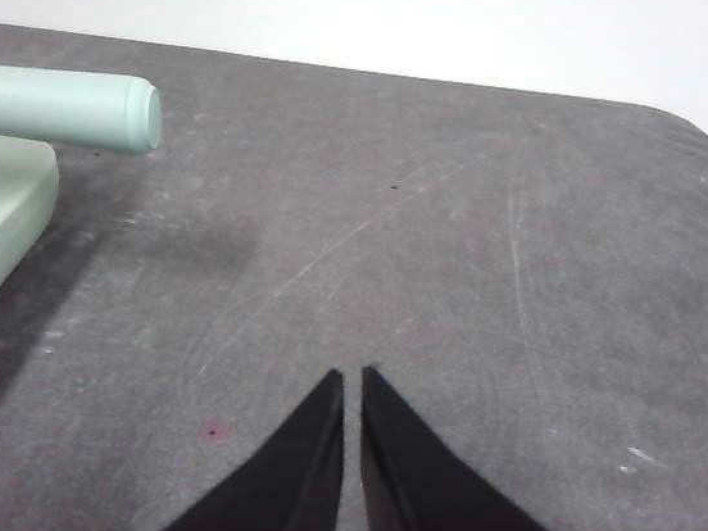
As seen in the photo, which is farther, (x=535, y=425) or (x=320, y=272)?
(x=320, y=272)

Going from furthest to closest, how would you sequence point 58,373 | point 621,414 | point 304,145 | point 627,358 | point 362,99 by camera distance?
point 362,99 > point 304,145 > point 627,358 > point 621,414 > point 58,373

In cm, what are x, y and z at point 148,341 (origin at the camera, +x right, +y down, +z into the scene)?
(-10.1, 3.7, 28.5)

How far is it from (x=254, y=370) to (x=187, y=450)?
0.05m

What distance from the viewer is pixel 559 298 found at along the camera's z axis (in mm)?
365

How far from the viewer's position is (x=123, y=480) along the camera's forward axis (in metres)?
0.23

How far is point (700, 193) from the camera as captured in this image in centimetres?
53.5

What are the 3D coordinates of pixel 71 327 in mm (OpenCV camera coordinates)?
(-138, 30, 284)

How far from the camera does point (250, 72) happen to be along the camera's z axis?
629 millimetres

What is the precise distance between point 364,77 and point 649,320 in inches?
17.07

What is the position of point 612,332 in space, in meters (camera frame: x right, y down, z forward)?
(0.152, 0.040, 0.345)

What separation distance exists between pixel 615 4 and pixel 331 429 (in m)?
0.72

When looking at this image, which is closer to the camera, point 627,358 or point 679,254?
point 627,358

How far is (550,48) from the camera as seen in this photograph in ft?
2.26

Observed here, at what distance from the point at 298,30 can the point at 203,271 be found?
0.43 meters

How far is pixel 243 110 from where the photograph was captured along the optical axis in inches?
21.13

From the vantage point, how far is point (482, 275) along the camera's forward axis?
1.224ft

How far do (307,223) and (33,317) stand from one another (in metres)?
0.17

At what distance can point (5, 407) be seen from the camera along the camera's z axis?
0.796 feet

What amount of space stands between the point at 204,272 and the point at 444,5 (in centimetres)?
48.3

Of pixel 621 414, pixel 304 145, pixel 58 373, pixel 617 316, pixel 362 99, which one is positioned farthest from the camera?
pixel 362 99

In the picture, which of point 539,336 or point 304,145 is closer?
point 539,336

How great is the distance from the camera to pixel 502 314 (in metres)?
0.34
